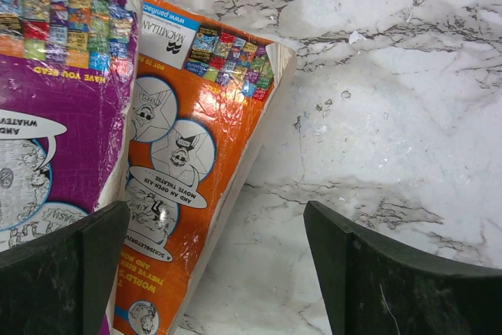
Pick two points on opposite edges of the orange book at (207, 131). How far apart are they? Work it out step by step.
True size ≈ 16.0 cm
Edge pixels: (189, 299), (220, 23)
Size in the image = √((220 − 189)² + (299 − 23)²) = 278 px
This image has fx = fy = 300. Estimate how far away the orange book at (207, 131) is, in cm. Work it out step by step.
Distance from the camera = focal length × true size ÷ size in the image = 300 × 16.0 ÷ 278 = 17.3 cm
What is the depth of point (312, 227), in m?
0.136
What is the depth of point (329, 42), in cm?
20.0
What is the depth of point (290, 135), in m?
0.206
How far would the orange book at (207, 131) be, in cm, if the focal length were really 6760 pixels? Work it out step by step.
Distance from the camera = focal length × true size ÷ size in the image = 6760 × 16.0 ÷ 278 = 389.1 cm
